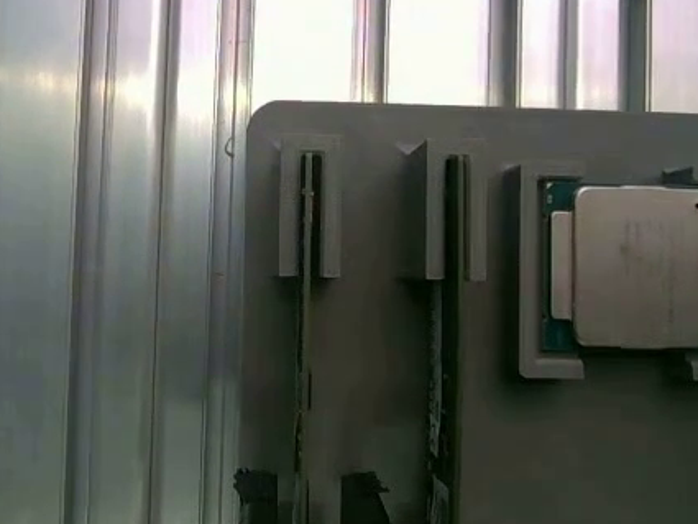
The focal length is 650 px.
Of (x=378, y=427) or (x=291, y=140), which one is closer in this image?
(x=291, y=140)

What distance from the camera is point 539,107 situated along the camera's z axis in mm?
198

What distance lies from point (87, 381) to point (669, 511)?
16.9cm

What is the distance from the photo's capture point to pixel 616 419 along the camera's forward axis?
0.19 metres

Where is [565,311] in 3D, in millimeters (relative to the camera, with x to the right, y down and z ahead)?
(56, 13, 177)

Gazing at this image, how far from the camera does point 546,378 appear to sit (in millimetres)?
188

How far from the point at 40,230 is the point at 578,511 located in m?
0.17

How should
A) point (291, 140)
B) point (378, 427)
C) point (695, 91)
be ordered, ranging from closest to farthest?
point (291, 140) → point (378, 427) → point (695, 91)

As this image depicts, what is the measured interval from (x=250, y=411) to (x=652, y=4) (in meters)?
0.17

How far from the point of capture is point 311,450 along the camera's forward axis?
0.586ft

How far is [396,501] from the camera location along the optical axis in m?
0.18

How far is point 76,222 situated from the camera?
180 mm

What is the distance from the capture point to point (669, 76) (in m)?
0.20

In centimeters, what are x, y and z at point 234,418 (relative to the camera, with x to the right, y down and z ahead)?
(-3.3, 4.5, 18.5)

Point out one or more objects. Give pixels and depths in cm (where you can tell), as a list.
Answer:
- grey holder (610,505): 19.1 cm
- ram (309,291)
- processor (642,265): 17.9 cm

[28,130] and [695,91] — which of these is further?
[695,91]

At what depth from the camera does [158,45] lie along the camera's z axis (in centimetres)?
18.4

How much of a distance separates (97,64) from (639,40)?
0.537 ft
